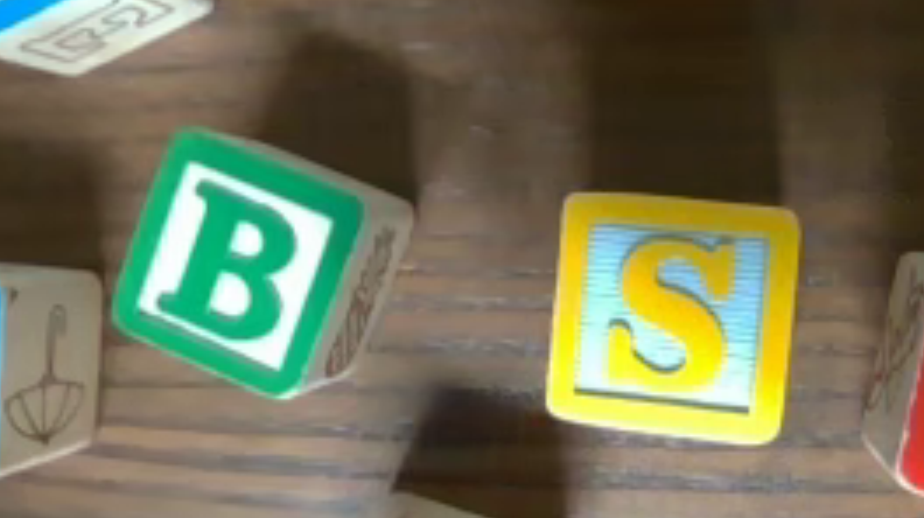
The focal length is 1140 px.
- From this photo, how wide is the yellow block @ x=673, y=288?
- About 1 inch.
